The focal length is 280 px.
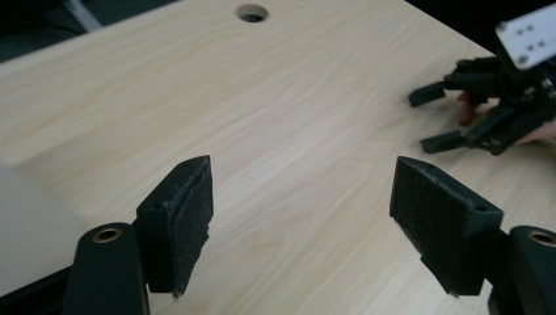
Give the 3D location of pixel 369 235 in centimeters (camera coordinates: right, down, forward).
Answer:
(8.7, 7.4, 26.8)

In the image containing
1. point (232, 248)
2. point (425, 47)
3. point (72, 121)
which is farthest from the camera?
point (425, 47)

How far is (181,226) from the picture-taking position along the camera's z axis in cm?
7.3

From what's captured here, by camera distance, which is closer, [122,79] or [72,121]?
[72,121]

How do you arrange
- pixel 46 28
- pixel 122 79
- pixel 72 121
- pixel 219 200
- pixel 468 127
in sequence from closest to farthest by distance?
pixel 219 200 < pixel 72 121 < pixel 122 79 < pixel 468 127 < pixel 46 28

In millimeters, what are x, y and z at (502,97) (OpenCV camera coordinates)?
(228, -60, 284)

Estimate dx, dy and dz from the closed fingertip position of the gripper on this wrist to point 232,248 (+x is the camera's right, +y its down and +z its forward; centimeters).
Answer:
(-4.9, 7.4, 13.5)

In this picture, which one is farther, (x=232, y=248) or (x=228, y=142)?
(x=228, y=142)

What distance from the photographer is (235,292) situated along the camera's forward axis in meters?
0.230

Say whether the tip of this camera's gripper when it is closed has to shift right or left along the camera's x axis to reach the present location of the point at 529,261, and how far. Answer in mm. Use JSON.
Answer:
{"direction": "right", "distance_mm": 41}

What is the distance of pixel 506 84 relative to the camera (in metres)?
0.283

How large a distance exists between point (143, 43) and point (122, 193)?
21.2 centimetres

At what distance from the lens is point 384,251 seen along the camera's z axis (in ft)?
0.859

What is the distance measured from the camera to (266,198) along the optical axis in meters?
0.276

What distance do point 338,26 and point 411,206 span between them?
41.2 centimetres

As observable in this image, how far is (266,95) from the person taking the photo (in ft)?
1.136

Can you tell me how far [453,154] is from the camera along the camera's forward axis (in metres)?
0.331

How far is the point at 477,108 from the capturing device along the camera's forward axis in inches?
14.76

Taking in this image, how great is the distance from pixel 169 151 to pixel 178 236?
0.236 metres

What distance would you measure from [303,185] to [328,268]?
81mm

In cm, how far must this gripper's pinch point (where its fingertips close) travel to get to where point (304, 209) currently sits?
16.8

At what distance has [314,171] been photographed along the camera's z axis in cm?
29.7

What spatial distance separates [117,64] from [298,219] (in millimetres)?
285

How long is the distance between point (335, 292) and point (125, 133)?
0.256m

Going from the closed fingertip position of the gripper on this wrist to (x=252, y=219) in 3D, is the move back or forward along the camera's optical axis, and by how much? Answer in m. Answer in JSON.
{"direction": "forward", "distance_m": 0.151}

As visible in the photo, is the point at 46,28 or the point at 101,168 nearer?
the point at 101,168

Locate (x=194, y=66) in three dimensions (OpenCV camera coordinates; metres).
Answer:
(-0.103, -0.114, 0.358)
